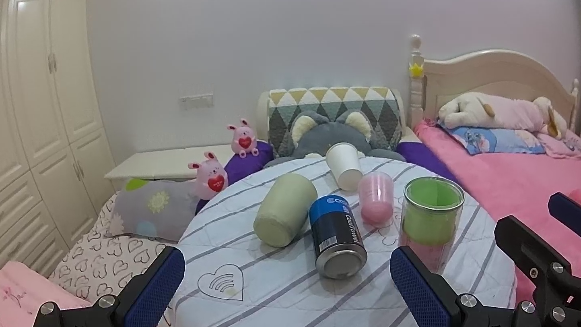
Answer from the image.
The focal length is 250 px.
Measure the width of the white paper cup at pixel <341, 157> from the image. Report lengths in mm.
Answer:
59 mm.
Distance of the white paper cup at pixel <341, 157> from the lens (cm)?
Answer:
49 cm.
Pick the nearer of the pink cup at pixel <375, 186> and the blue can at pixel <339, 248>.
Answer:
The blue can.
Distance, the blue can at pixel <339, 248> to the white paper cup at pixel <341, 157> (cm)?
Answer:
25 cm.
